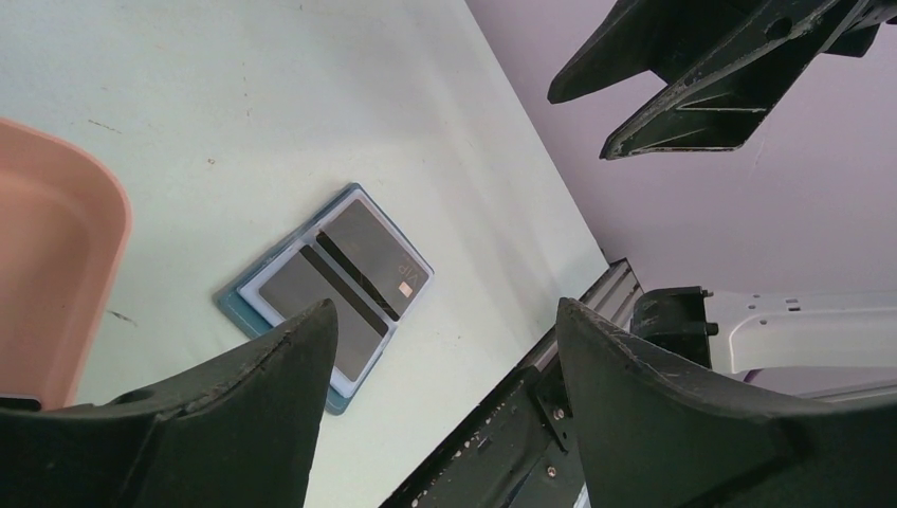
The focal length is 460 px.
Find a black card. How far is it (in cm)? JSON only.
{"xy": [357, 240], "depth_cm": 33.9}
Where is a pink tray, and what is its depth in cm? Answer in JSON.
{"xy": [63, 200], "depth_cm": 22.1}
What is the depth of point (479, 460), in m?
0.356
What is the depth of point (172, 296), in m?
0.249
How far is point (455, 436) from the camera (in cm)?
35.3
